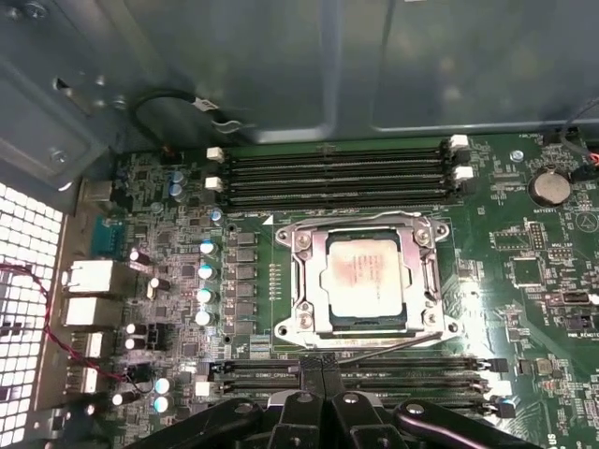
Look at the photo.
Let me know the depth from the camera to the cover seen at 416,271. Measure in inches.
8.2in, roughly.
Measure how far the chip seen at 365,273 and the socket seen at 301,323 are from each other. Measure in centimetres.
Looks like 4.5cm.
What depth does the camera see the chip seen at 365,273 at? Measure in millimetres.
About 208mm.
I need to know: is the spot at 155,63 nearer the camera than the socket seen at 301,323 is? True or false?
true
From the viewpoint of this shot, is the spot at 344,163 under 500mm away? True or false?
true
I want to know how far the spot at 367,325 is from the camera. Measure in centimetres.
20.4cm or so.
